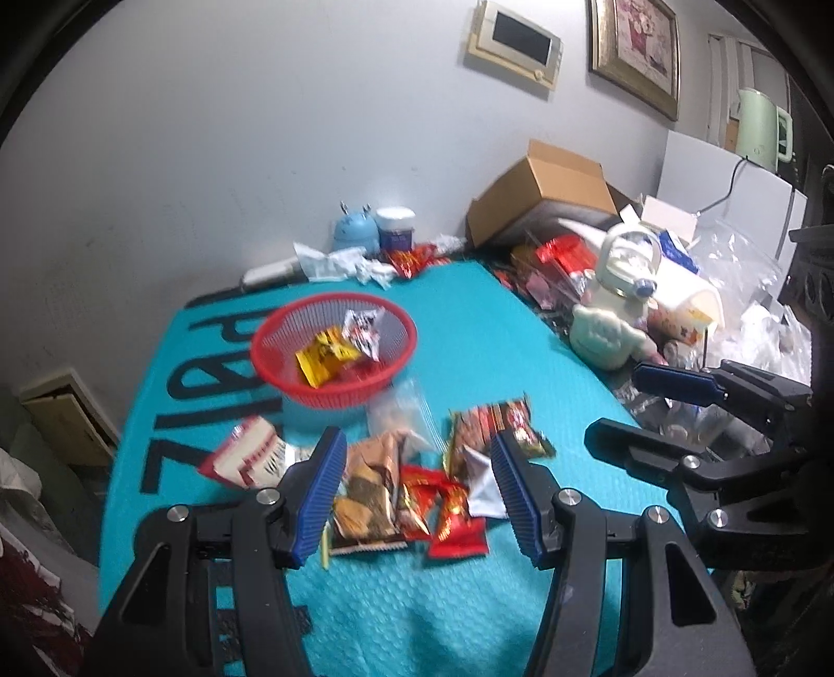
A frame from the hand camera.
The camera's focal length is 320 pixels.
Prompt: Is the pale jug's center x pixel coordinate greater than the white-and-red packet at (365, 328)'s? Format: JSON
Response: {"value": "yes"}

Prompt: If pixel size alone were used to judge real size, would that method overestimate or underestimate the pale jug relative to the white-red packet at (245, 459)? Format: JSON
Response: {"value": "underestimate"}

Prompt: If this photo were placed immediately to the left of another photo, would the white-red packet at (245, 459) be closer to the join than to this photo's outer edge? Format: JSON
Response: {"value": "no"}

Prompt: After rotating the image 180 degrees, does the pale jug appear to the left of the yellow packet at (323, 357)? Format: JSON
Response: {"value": "yes"}

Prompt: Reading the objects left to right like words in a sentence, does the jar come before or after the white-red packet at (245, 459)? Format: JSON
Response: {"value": "after"}

